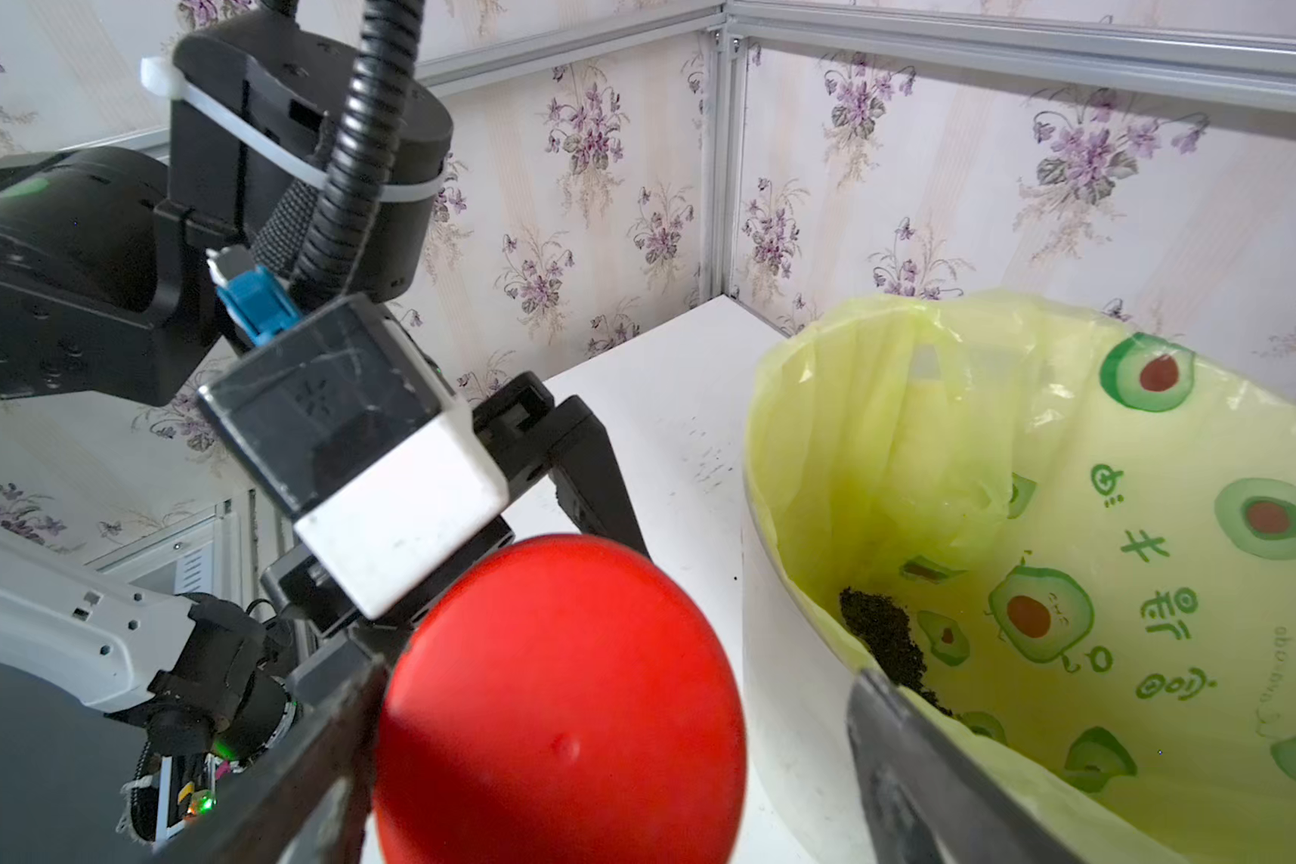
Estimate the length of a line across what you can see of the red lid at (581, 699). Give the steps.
Physical size: about 5.6 cm
Opposite edges: (385, 699), (738, 699)
Apparent size = 738 - 385 = 353 px
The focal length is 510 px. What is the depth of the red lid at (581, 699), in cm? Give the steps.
Distance from the camera = focal length * physical size / apparent size = 510 * 5.6 / 353 = 8.1 cm
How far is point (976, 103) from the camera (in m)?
0.491
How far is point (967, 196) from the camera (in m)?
0.529
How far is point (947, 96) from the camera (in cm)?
51.0
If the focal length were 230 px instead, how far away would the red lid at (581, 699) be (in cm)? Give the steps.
Distance from the camera = focal length * physical size / apparent size = 230 * 5.6 / 353 = 3.6 cm
